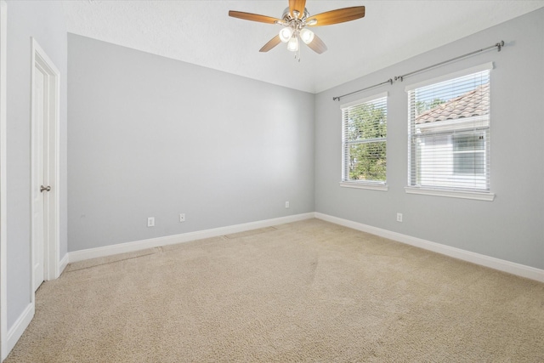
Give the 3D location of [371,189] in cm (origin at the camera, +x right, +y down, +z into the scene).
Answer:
(168, 13, 391)

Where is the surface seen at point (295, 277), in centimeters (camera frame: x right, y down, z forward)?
(24, 100, 243)

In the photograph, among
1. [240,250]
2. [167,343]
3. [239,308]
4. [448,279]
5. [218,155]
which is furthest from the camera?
[218,155]

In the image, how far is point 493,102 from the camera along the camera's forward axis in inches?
103

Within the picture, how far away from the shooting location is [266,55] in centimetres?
372

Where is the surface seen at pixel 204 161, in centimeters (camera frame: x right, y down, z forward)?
(-107, -32, 368)

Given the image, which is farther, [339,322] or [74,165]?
[74,165]

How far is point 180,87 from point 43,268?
2681 millimetres

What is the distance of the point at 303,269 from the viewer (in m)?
2.63

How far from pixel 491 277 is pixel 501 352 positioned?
1.29 meters

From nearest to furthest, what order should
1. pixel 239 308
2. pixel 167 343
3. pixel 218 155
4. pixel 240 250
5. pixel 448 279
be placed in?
pixel 167 343
pixel 239 308
pixel 448 279
pixel 240 250
pixel 218 155

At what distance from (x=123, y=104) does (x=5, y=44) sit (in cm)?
172

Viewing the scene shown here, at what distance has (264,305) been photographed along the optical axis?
194 cm

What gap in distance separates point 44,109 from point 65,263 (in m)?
1.70

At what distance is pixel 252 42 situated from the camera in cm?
334

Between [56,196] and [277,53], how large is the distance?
345 cm

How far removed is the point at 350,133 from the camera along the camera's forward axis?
14.2ft

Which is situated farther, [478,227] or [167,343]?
[478,227]

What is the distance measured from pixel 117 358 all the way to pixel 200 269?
4.06 ft

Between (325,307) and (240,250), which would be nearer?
(325,307)

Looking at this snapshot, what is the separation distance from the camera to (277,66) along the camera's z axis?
4.03m

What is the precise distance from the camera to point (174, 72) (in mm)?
3381

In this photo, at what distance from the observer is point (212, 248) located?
327cm
